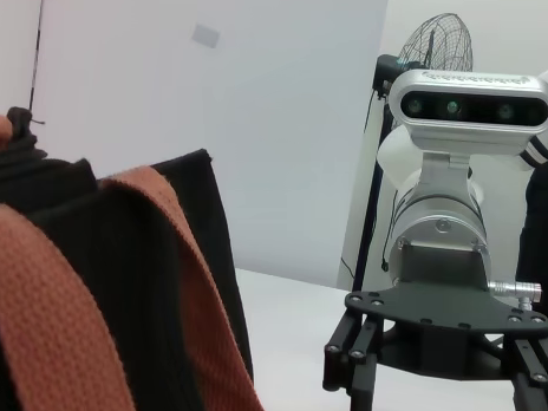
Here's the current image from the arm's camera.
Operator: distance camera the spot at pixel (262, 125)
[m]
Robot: 0.868 meters.
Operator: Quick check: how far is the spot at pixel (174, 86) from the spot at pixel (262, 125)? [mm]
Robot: 116 millimeters.
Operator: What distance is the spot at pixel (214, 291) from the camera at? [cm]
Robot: 21.4 centimeters.
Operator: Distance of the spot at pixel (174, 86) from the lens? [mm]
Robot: 869 millimeters.
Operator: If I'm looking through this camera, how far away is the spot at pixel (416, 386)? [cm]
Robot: 63.3 centimeters.
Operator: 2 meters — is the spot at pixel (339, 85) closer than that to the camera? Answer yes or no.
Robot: Yes.
